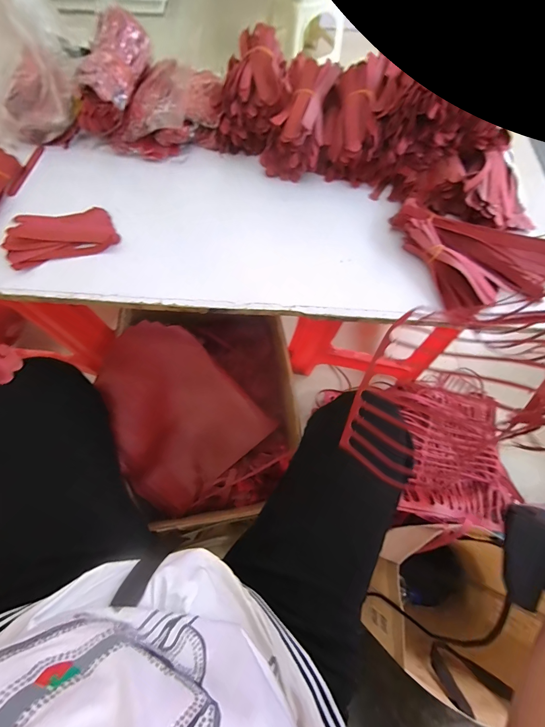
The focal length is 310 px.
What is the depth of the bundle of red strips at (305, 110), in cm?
49.9
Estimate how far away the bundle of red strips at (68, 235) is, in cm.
47.9
